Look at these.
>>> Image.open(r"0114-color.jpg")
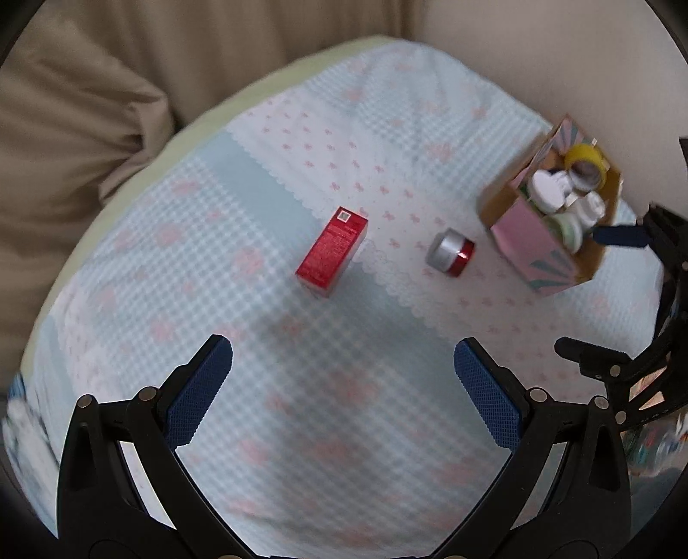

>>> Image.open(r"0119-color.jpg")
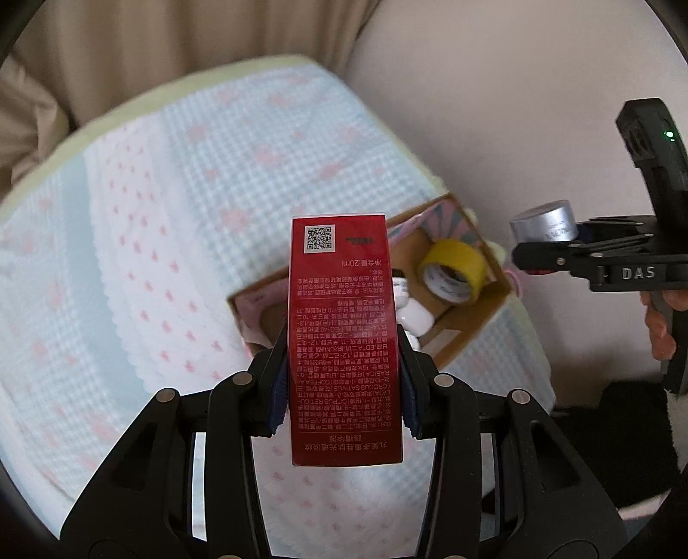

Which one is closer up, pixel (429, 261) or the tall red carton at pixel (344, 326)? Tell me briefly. The tall red carton at pixel (344, 326) is nearer the lens.
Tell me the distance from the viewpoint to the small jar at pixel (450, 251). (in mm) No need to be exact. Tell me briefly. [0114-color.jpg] Somewhere near 303 millimetres.
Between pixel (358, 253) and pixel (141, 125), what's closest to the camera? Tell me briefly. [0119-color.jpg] Pixel (358, 253), I think.
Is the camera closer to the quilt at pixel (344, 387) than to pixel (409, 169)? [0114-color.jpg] yes
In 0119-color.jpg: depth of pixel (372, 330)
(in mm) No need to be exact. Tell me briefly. Somewhere near 94 millimetres.
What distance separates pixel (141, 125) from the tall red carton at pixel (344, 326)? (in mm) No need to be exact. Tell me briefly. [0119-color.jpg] Roughly 543 millimetres in a straight line.
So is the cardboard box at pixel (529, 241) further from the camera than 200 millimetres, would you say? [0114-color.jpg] yes
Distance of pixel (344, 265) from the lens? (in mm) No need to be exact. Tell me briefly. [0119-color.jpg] It's about 101 millimetres away.
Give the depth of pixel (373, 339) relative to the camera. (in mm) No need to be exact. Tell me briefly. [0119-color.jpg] Maybe 93 millimetres.
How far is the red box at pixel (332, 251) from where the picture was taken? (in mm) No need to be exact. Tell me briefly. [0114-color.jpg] It's roughly 309 millimetres from the lens.
